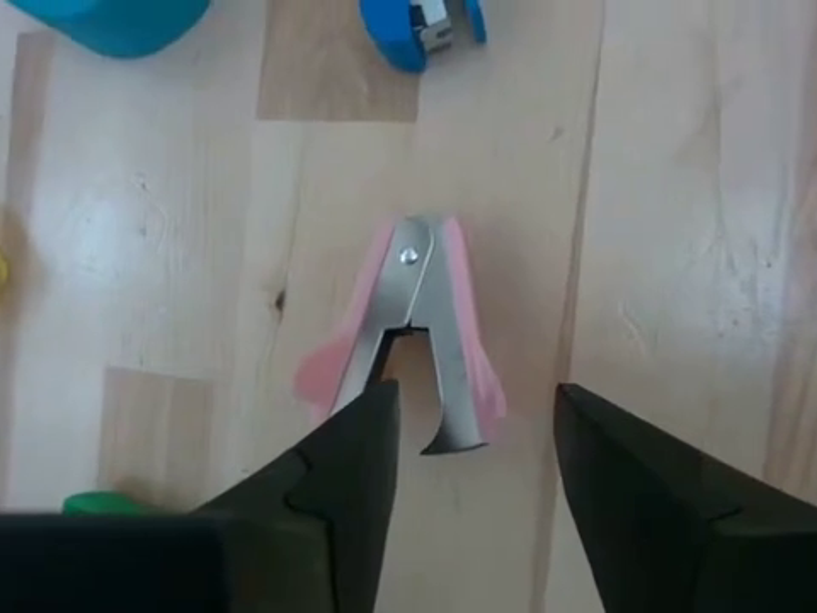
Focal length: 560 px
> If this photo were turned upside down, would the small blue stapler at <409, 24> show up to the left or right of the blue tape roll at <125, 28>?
Left.
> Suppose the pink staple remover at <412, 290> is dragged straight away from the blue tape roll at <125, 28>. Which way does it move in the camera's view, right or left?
Right.
